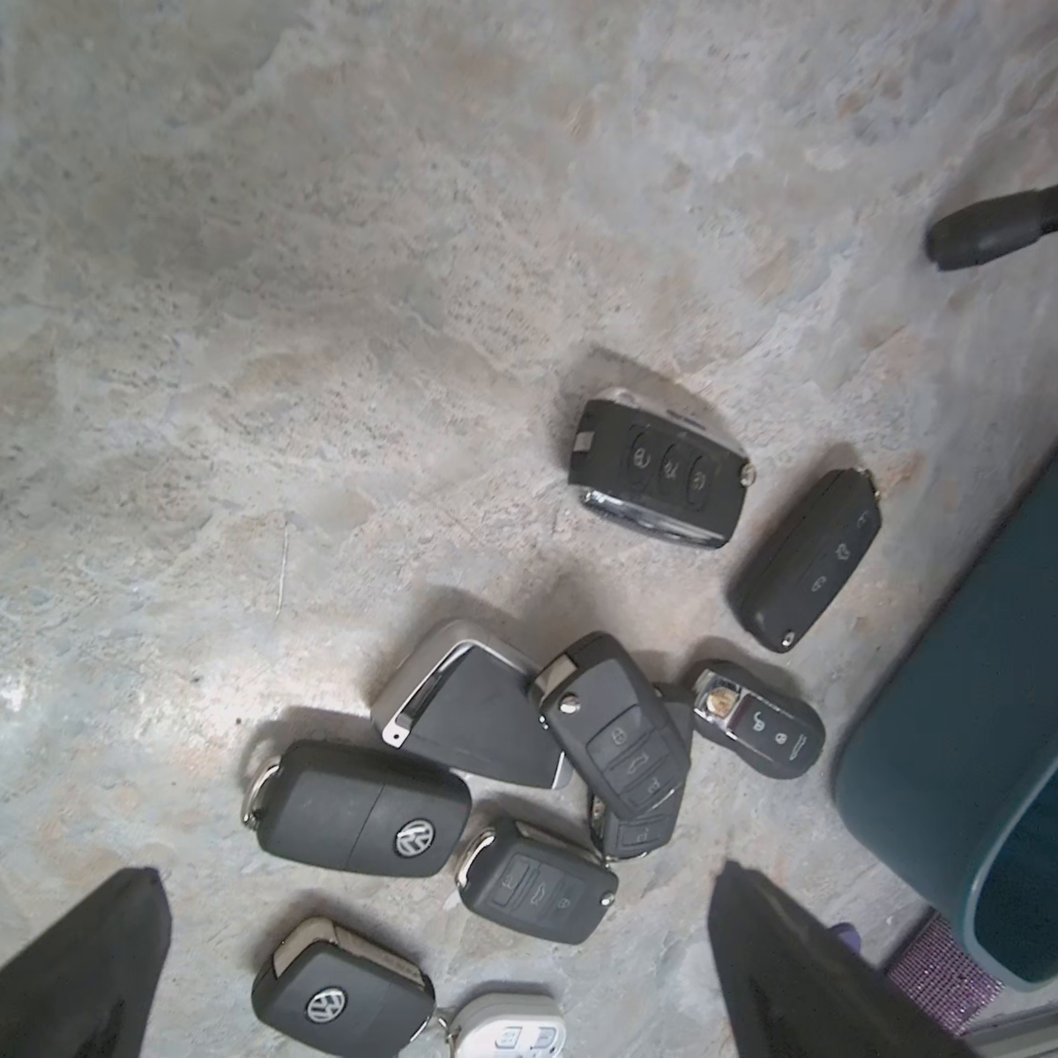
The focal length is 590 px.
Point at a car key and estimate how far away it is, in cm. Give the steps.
Location: (354, 809)
Edges: (248, 792), (464, 825)
Size in pixels = sqrt((464 - 248)^2 + (825 - 792)^2) = 219 px
Actual size ≈ 6.6 cm
Depth = focal length * actual size / size in pixels = 590 * 6.6 / 219 = 17.8 cm
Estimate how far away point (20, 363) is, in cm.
12.5
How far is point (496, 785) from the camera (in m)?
0.207
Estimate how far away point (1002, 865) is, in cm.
30.3
